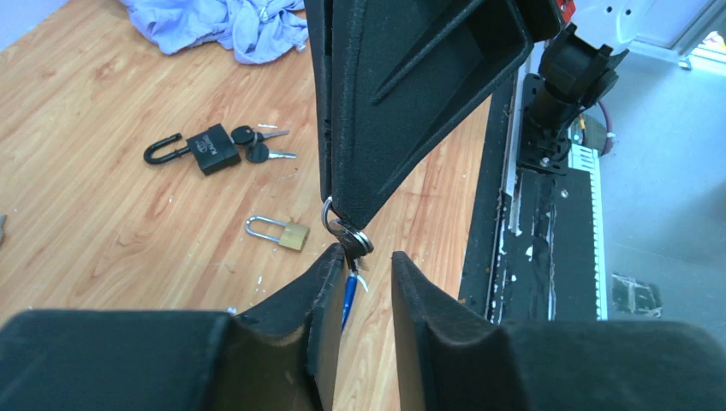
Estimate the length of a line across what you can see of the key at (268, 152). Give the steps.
Real size ≈ 5.4 cm
Endpoints: (246, 152), (288, 152)
Size in the image = 288 - 246 = 42 px
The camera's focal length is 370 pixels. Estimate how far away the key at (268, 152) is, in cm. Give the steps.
Distance = focal length · real size / size in the image = 370 · 5.4 / 42 = 47.6 cm
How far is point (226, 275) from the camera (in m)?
0.396
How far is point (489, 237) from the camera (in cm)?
45.4
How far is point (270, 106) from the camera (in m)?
0.526
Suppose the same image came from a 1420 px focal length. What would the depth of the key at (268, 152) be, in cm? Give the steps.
Distance = focal length · real size / size in the image = 1420 · 5.4 / 42 = 182.6 cm
